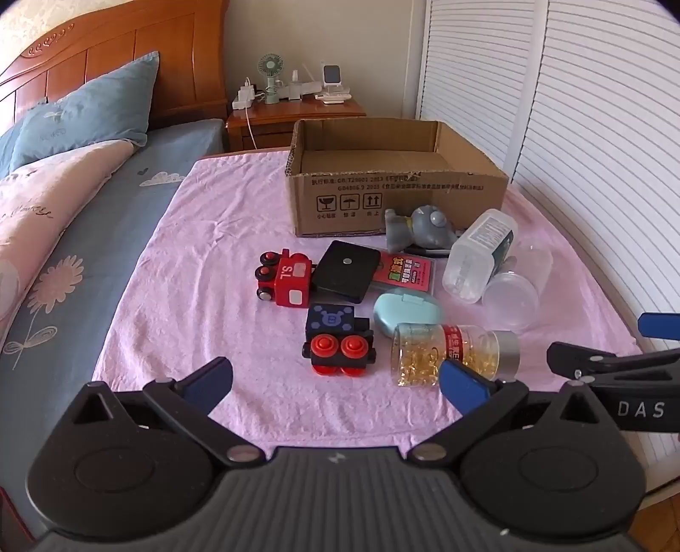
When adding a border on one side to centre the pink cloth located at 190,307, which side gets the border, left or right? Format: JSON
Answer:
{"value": "left"}
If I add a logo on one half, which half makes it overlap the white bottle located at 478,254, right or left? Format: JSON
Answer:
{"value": "right"}
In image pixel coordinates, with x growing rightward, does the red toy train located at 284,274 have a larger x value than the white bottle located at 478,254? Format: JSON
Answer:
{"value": "no"}
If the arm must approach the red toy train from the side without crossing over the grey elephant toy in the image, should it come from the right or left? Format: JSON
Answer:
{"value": "left"}
